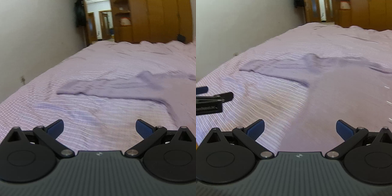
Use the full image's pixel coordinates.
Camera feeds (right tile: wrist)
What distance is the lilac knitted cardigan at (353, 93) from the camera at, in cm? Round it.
29 cm

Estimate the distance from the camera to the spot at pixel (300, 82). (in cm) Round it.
36 cm

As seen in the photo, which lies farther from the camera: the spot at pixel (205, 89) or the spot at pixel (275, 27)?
The spot at pixel (275, 27)

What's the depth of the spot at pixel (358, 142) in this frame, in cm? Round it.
7 cm

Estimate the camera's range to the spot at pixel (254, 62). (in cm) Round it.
52 cm

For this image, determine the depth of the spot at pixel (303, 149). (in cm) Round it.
19 cm

